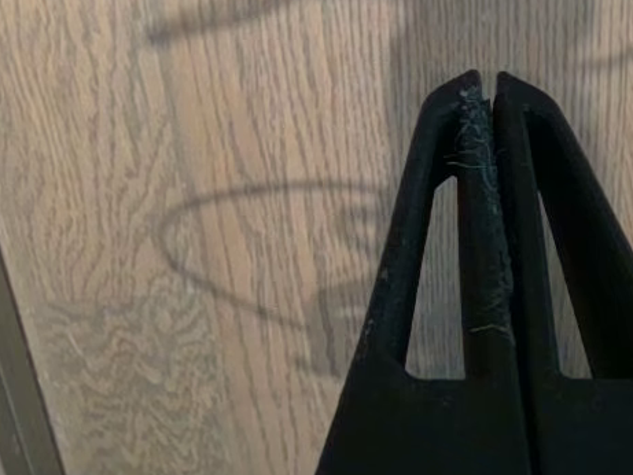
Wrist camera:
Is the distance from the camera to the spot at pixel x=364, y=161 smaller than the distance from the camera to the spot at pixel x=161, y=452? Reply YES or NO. YES
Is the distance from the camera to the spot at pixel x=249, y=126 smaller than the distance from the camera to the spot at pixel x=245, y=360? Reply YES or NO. YES
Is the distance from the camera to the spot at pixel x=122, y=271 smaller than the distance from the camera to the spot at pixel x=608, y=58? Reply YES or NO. NO
